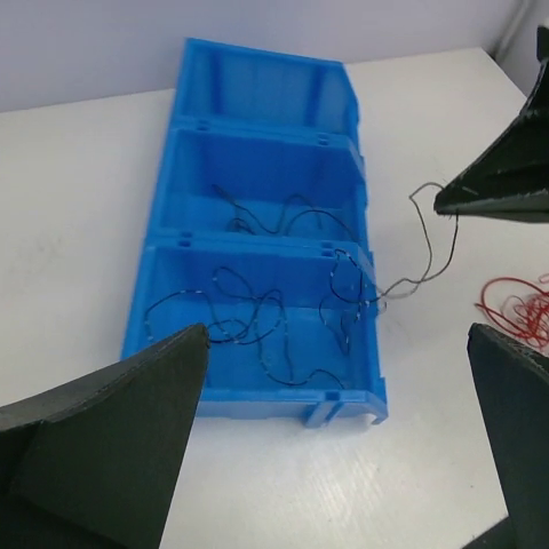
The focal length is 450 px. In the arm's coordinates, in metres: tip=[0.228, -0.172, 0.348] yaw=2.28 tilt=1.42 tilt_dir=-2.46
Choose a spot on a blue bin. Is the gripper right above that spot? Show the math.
Blue bin: pixel (256, 254)
Going straight down, the gripper lands at: (272, 472)
Offset right in the image ≈ -0.036 m
Offset up in the image ≈ 0.179 m
Image right, in the arm's axes = (cos(yaw), sin(yaw)) = (cos(2.28), sin(2.28)) = (-0.651, 0.759)
Image up, in the arm's axes = (-sin(yaw), cos(yaw)) = (-0.759, -0.651)
Move = offset right × image right + offset up × image up = -0.036 × (-0.651, 0.759) + 0.179 × (-0.759, -0.651) = (-0.112, -0.144) m
Goal = tip + move = (0.228, -0.172) + (-0.112, -0.144) = (0.116, -0.316) m
Distance to move = √((-0.112)² + (-0.144)²) = 0.182 m
Lined up (within 0.02 m)? 0.182 ≥ 0.02, so no
